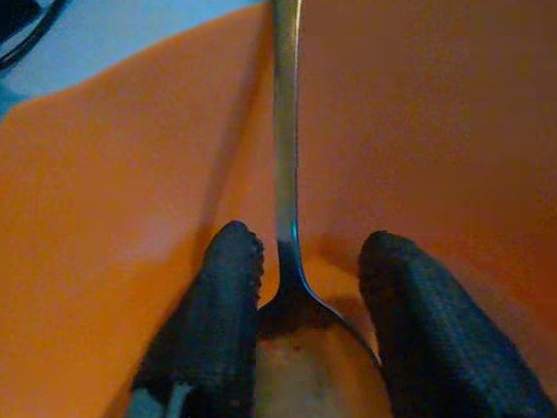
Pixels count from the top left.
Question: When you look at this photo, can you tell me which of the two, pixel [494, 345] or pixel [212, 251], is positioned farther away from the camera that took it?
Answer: pixel [212, 251]

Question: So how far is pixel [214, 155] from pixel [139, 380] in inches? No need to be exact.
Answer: 3 inches

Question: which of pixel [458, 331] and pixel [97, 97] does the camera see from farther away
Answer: pixel [97, 97]

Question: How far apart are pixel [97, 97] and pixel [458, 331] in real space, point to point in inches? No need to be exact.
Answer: 4 inches

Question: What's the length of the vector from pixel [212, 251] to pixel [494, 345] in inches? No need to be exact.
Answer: 2 inches

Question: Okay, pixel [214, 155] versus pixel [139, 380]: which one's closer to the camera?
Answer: pixel [139, 380]

